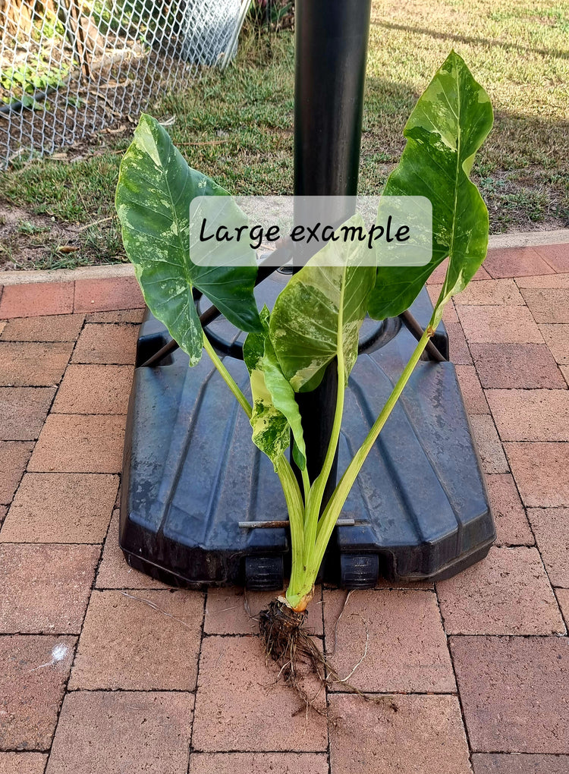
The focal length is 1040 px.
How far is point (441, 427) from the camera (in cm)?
219.3
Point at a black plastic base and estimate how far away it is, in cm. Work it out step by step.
Pixel: (240, 480)
Opposite edges: (123, 471), (482, 477)
Size in pixels = √((482 - 123)² + (477 - 471)²) = 359 px
Physical size ≈ 70.9 cm
Depth = focal length × physical size / size in pixels = 1040 × 70.9 / 359 = 205.4 cm
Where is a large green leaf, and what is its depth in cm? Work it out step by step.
Pixel: (441, 184)
Opposite edges: (434, 320), (460, 58)
Size in pixels = √((460 - 434)² + (320 - 58)²) = 263 px
Physical size ≈ 40.2 cm
Depth = focal length × physical size / size in pixels = 1040 × 40.2 / 263 = 159.0 cm
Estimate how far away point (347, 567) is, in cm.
197.8
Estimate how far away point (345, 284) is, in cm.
155.9
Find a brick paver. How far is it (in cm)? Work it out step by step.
Pixel: (139, 641)
Opposite edges: (76, 659), (201, 624)
Size in pixels = √((201 - 76)² + (659 - 624)²) = 130 px
Physical size ≈ 24.5 cm
Depth = focal length × physical size / size in pixels = 1040 × 24.5 / 130 = 196.0 cm
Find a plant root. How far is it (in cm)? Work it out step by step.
Pixel: (296, 652)
Opposite edges: (266, 608), (325, 713)
Size in pixels = √((325 - 266)² + (713 - 608)²) = 120 px
Physical size ≈ 22.2 cm
Depth = focal length × physical size / size in pixels = 1040 × 22.2 / 120 = 192.4 cm
